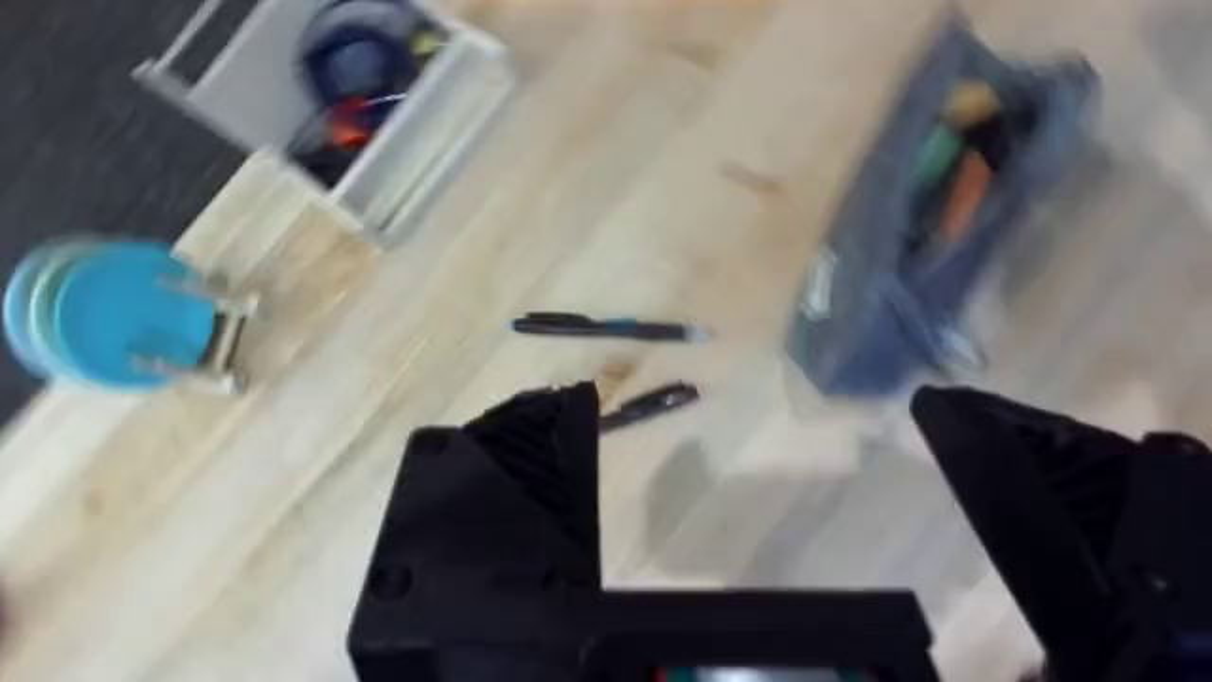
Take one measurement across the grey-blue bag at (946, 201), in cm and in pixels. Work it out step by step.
Real span: about 23.2 cm
Opposite edges: (854, 394), (1012, 64)
Span in pixels = sqrt((1012 - 854)^2 + (394 - 64)^2) = 366 px
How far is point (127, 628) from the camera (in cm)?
53.1
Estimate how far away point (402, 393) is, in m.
0.525
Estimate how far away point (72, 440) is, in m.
0.593
